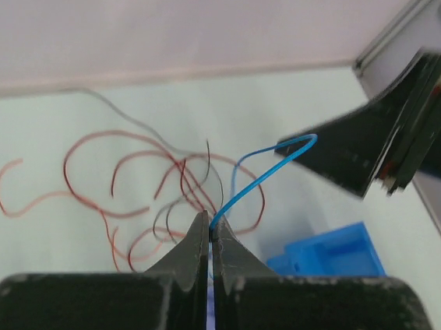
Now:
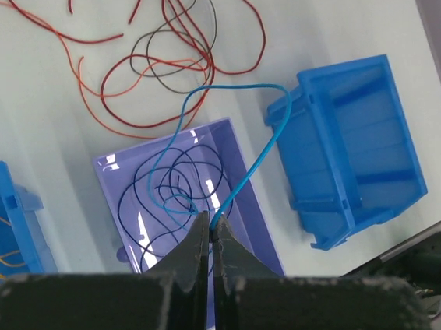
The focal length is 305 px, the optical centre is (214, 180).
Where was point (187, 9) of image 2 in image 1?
[200, 184]
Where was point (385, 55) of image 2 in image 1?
[362, 222]
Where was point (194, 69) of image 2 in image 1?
hidden
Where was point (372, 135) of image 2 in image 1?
hidden
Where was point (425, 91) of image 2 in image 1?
[417, 235]
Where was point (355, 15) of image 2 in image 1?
hidden
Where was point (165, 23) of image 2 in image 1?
[182, 197]
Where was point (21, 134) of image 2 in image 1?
hidden
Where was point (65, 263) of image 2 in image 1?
out of view
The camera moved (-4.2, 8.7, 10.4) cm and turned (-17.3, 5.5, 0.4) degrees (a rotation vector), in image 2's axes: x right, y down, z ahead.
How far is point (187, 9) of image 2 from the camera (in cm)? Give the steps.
In image 1: (200, 184)
Lens distortion: small
With the camera's turn undone = (200, 184) rotated by (17.3, -5.5, -0.4) degrees = (169, 89)
Shift in y = 89 - 9 = 80 px
Pixels from centre = 89 - 180 = -91 px
Depth = (focal length * move down - pixels from centre * move ahead) / shift = (305 * 8.7 - (-91) * 10.4) / 80 = (2653.5 - (-946.4)) / 80 = 3599.9 / 80 = 45.0 cm
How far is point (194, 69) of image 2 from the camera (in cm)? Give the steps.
In image 1: hidden, so can't triangulate
Depth ≈ 43.8 cm
